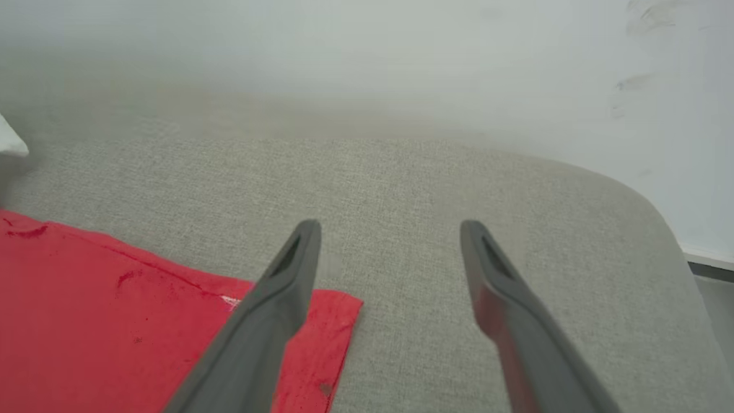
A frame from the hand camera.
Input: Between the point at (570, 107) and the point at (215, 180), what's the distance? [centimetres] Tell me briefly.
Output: About 48.2cm apart.
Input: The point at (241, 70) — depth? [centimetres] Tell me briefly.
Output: Depth: 57.4cm.
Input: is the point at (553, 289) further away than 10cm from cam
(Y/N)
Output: Y.
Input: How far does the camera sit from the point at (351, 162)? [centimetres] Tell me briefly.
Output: Somewhere near 32.8cm.
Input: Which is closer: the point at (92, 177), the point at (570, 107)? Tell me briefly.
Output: Going with the point at (92, 177).
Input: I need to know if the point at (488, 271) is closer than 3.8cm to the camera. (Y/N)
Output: N.
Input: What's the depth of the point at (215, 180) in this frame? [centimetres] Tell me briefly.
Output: Around 29.6cm.
